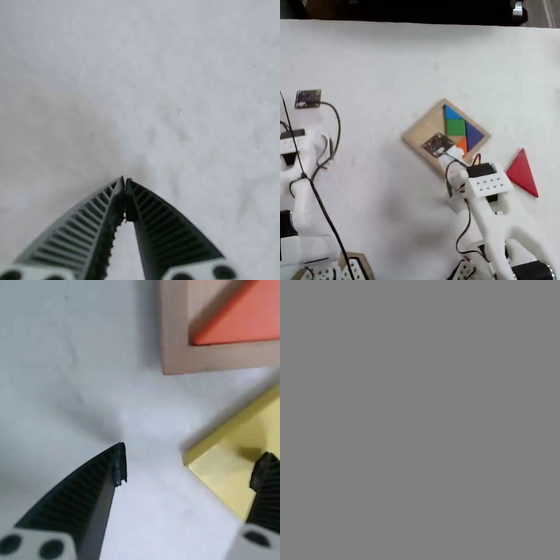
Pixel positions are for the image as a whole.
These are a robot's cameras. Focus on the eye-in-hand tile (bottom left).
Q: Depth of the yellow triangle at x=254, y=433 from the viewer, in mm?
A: 113 millimetres from the camera.
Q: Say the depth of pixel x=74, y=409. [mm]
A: Roughly 114 millimetres from the viewpoint.
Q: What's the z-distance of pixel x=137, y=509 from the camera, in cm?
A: The camera is 13.6 centimetres from pixel x=137, y=509.
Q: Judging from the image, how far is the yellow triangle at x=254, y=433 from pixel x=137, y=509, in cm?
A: Roughly 6.8 centimetres.
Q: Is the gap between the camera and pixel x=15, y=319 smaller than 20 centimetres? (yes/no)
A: yes
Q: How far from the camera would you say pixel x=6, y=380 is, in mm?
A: That's 109 millimetres.
